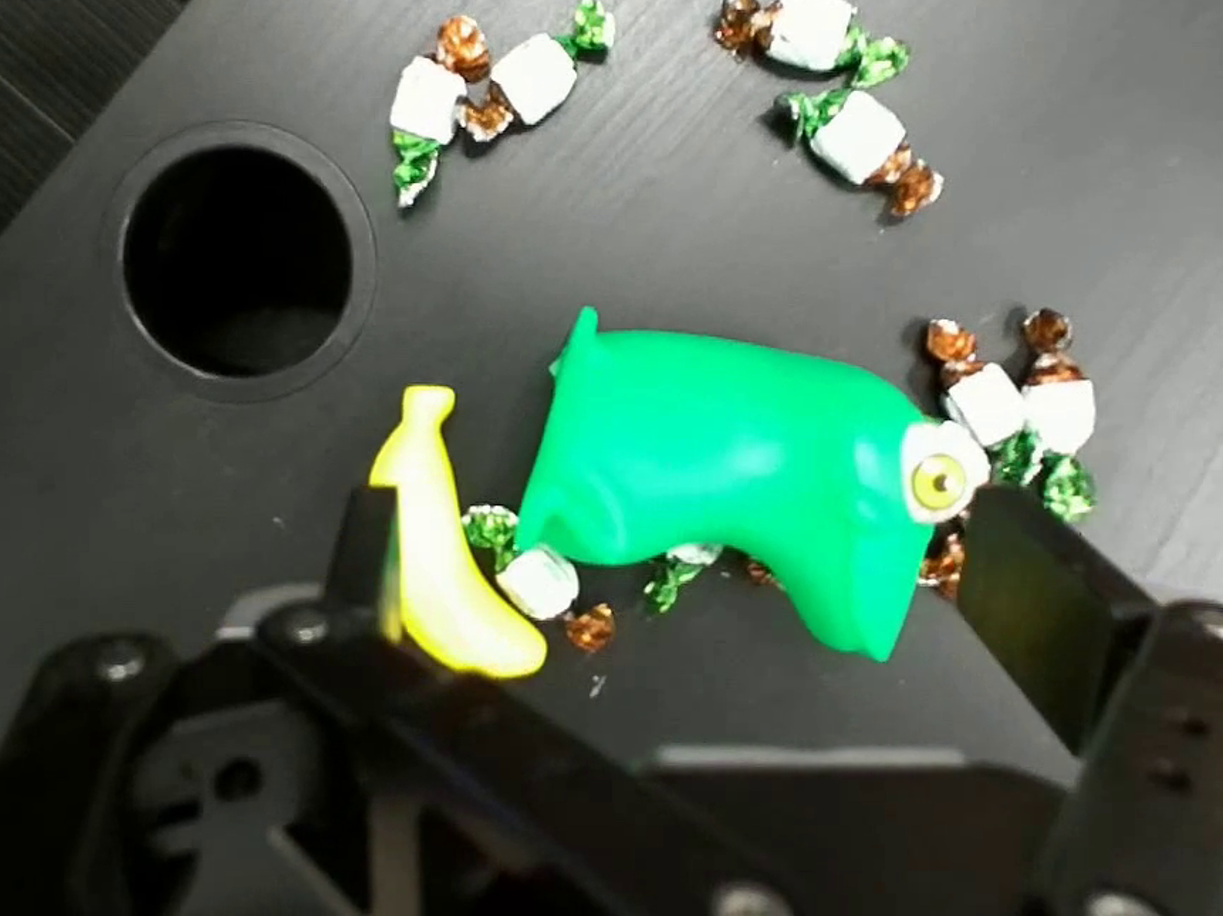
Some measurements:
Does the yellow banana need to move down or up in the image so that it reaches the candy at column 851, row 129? up
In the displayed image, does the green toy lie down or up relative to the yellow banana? up
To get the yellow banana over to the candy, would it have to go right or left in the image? right
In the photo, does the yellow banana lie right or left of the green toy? left
